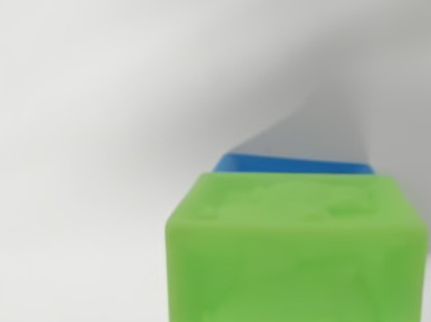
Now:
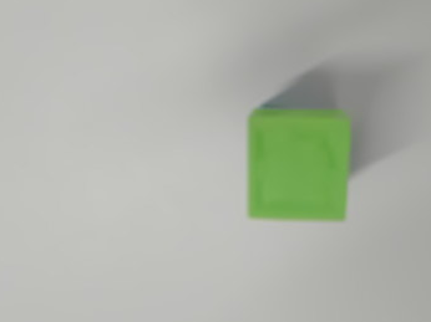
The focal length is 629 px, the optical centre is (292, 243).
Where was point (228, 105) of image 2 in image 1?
[165, 153]
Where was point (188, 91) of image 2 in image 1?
[88, 129]
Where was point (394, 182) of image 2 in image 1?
out of view
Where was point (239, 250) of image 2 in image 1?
out of view
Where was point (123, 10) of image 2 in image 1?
out of view
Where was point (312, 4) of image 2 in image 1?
out of view
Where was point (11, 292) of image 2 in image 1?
out of view
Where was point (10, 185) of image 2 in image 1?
out of view
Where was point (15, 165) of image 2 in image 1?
out of view
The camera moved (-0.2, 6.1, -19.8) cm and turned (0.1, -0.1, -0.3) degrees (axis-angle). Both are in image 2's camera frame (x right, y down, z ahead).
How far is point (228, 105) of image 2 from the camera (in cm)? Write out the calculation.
Same point in image 1: (165, 153)
Lens distortion: small
Corrected for the turn = (165, 153) rotated by (-0.1, 0.1, 0.3) degrees = (167, 153)
Disparity in x = 167 - 228 = -61 px
Pixels from centre = 167 - 292 = -125 px
Depth = (focal length × move right - pixels from centre × move ahead) / disparity = (629 × (-0.2) - (-125) × (-19.8)) / (-61) = (-125.8 - 2475) / (-61) = -2600.8 / (-61) = 42.6 cm
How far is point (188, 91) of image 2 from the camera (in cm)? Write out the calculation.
Same point in image 1: (88, 129)
Lens distortion: small
Corrected for the turn = (88, 129) rotated by (-0.1, 0.1, 0.3) degrees = (90, 129)
Disparity in x = 90 - 188 = -98 px
Pixels from centre = 90 - 292 = -202 px
Depth = (focal length × move right - pixels from centre × move ahead) / disparity = (629 × (-0.2) - (-202) × (-19.8)) / (-98) = (-125.8 - 3999.6) / (-98) = -4125.4 / (-98) = 42.1 cm
